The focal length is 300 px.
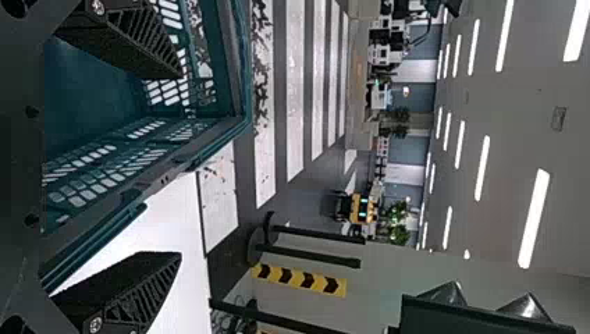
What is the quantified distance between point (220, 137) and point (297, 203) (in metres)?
3.34

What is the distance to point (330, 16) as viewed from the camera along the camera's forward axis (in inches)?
169.79

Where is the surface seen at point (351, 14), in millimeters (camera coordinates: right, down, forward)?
(1053, -2836, 5631)

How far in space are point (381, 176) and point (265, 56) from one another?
1220.7 cm

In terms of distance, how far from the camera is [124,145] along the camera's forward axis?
0.32m

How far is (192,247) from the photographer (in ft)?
1.74

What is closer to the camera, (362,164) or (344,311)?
(344,311)

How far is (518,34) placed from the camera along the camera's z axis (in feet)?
14.80

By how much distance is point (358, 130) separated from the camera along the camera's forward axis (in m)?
6.80

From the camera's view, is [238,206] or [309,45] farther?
[309,45]

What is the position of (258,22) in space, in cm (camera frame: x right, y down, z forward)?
(-27.9, -107.7, 226.5)

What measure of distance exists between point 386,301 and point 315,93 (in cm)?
258.8

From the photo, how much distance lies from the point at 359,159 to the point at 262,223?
6.89 metres

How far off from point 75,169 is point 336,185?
576.1 cm

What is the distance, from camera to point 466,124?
728.0cm

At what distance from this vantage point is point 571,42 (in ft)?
10.03

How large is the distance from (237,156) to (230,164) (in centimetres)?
11.0

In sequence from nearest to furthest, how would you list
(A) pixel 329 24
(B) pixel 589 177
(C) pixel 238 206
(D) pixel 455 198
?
(C) pixel 238 206, (B) pixel 589 177, (A) pixel 329 24, (D) pixel 455 198

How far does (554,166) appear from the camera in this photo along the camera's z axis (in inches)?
124.60

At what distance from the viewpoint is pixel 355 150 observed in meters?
8.12

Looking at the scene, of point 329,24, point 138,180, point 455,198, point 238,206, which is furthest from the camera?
point 455,198

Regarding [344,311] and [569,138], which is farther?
[569,138]

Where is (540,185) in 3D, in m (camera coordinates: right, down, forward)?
(2.791, 0.229, 3.399)
